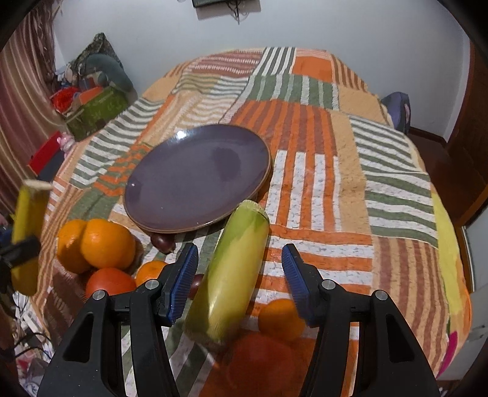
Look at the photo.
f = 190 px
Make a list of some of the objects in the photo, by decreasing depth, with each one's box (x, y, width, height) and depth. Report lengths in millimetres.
green box: [66, 87, 62, 54]; 987 mm
purple plate: [124, 124, 147, 109]; 225 mm
dark red grape: [151, 233, 25, 21]; 168 mm
orange fruit: [81, 219, 55, 51]; 134 mm
orange fruit: [135, 260, 32, 27]; 133 mm
red tomato: [85, 268, 51, 30]; 117 mm
orange fruit: [258, 299, 48, 43]; 104 mm

